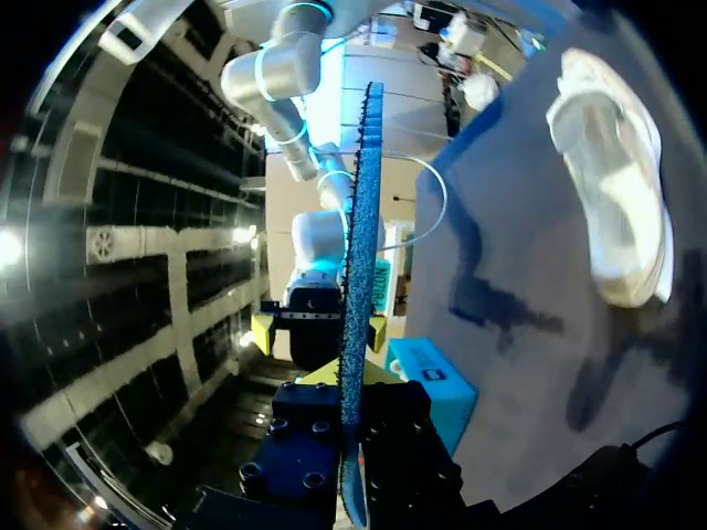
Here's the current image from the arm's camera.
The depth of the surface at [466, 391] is 40.7 cm.
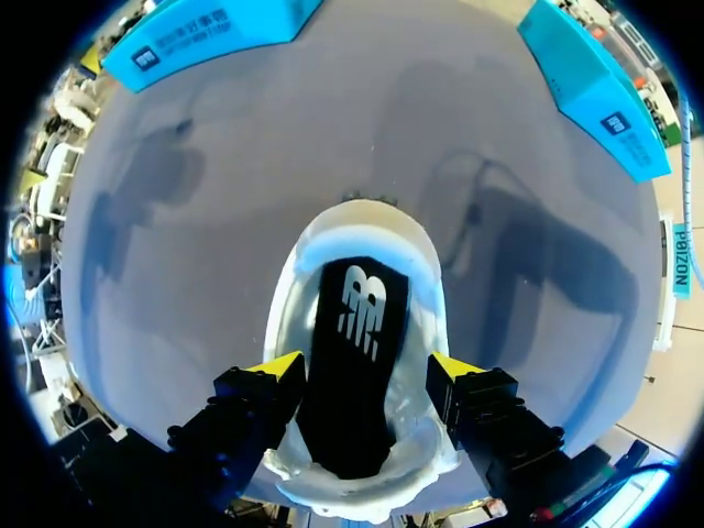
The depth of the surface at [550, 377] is 20.2 cm.
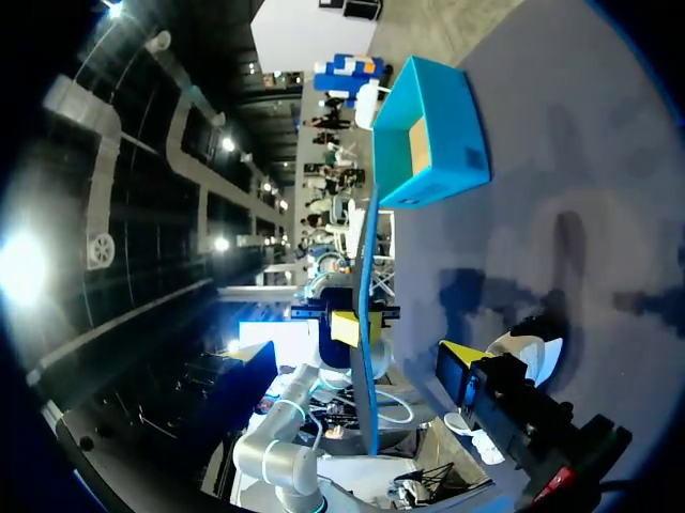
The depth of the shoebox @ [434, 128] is 33.4 cm.
